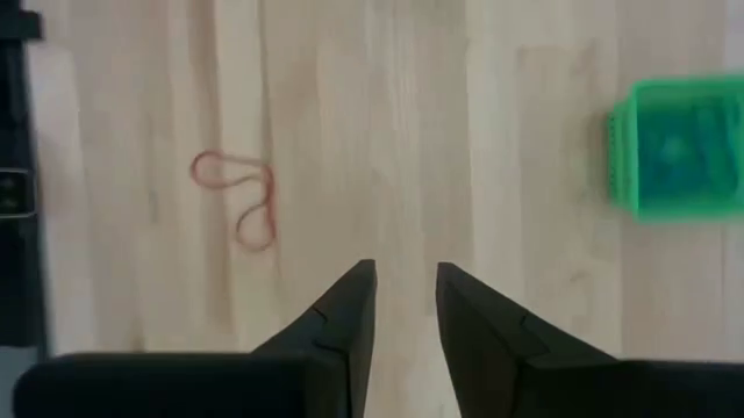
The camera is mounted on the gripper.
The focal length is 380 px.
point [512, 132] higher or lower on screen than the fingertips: higher
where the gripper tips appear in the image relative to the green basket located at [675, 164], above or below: below
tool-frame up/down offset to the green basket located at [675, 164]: 24 millimetres down
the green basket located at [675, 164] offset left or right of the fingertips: 266 millimetres right
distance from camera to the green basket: 344 millimetres
